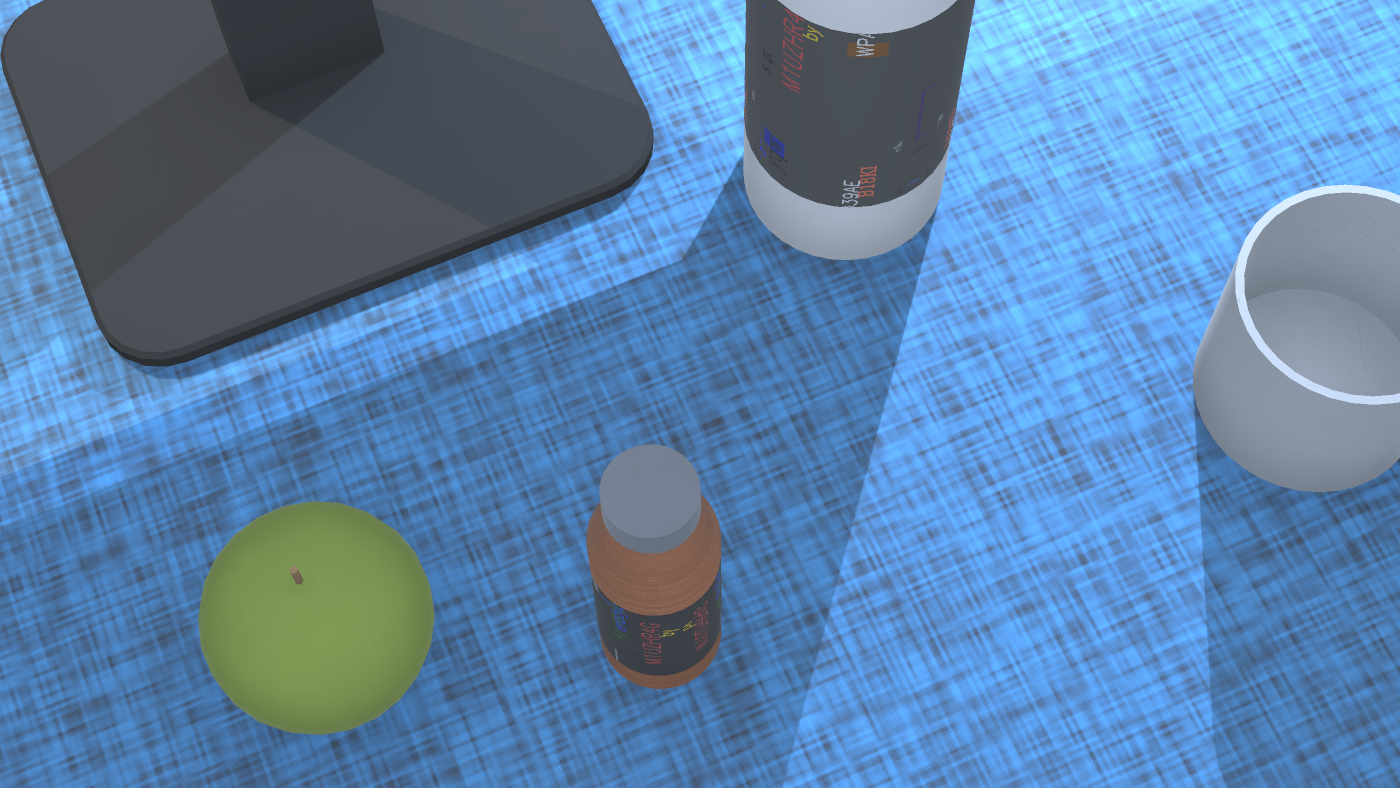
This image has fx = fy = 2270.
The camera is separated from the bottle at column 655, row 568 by 69 centimeters.
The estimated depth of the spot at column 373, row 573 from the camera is 73 centimeters.
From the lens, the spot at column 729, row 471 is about 81 centimeters away.
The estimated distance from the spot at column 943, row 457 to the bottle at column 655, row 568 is 17 centimeters.
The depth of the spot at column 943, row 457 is 82 centimeters.
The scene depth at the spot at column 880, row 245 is 84 centimeters.
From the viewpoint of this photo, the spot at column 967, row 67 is 88 centimeters away.
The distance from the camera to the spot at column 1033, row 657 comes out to 78 centimeters.
